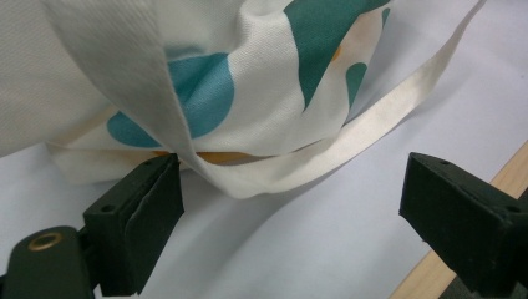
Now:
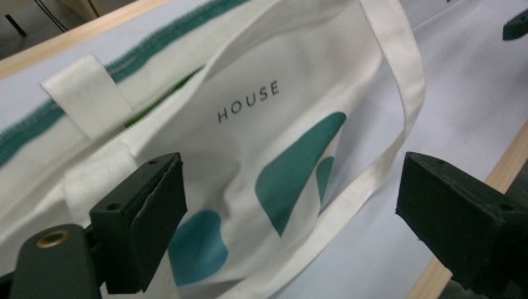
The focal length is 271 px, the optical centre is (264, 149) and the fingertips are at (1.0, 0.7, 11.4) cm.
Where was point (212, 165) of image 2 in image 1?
out of view
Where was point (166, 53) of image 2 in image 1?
out of view
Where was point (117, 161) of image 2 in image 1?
out of view
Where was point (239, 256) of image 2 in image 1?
[248, 114]
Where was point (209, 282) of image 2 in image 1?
[201, 146]
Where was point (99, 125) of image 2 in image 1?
out of view
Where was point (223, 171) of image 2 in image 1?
out of view
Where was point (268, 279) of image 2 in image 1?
[277, 178]
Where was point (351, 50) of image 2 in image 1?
out of view
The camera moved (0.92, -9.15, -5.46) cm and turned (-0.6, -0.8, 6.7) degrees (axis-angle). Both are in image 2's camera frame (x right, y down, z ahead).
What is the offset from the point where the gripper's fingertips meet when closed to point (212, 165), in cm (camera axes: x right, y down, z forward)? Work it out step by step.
In image 1: out of view, so can't triangulate
Estimated depth ≈ 17.6 cm
Right of the camera = (x - centre x) * depth / focal length = (212 - 264) * 17.6 / 271 = -3.4 cm
Down from the camera = (y - centre y) * depth / focal length = (165 - 149) * 17.6 / 271 = 1.0 cm
Offset = (right, down, depth) - fingertips = (-3.4, 1.0, 17.6) - (1.0, 0.7, 11.4) = (-4.4, 0.3, 6.2) cm
Between the fingers? no
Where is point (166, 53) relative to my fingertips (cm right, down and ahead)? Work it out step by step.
In image 1: out of view, so can't triangulate
Estimated depth ≈ 14.0 cm
Right of the camera = (x - centre x) * depth / focal length = (166 - 264) * 14.0 / 271 = -5.1 cm
Down from the camera = (y - centre y) * depth / focal length = (53 - 149) * 14.0 / 271 = -5.0 cm
Offset = (right, down, depth) - fingertips = (-5.1, -5.0, 14.0) - (1.0, 0.7, 11.4) = (-6.1, -5.7, 2.6) cm
Between the fingers? no
